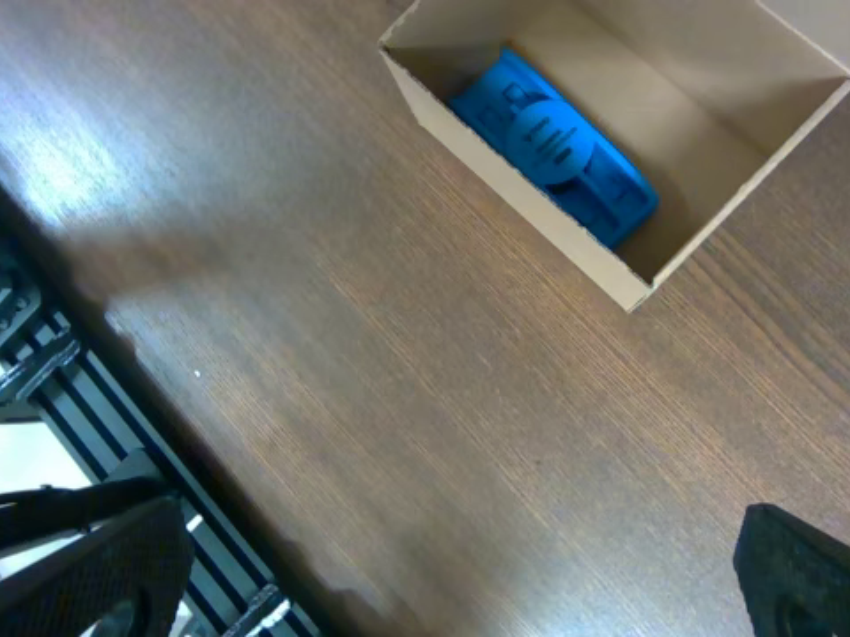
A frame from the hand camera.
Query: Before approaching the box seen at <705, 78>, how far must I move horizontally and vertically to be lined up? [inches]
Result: right: 5.7, then up: 2.3
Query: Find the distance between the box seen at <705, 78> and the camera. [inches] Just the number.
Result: 13.7
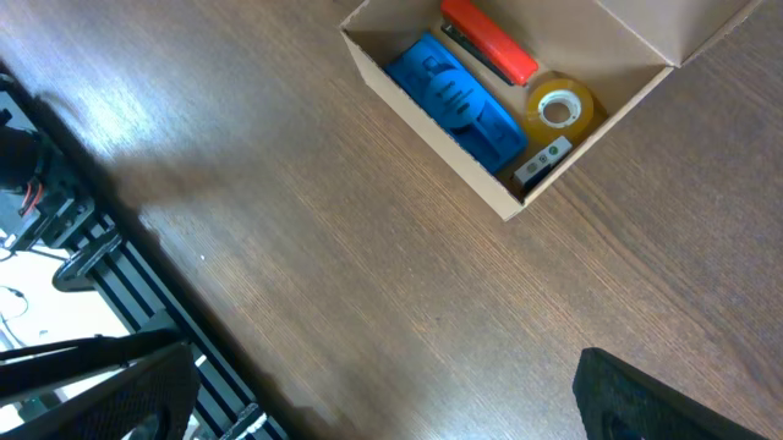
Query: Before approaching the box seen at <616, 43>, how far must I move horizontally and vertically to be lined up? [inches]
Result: right: 6.4, then up: 2.7
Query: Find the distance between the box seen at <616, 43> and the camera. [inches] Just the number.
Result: 11.1
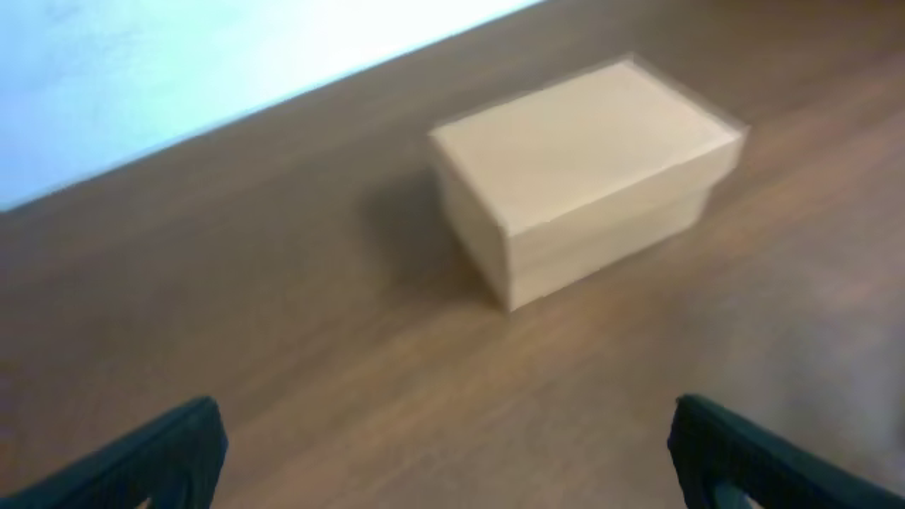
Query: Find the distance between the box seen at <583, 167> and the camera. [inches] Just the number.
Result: 12.9
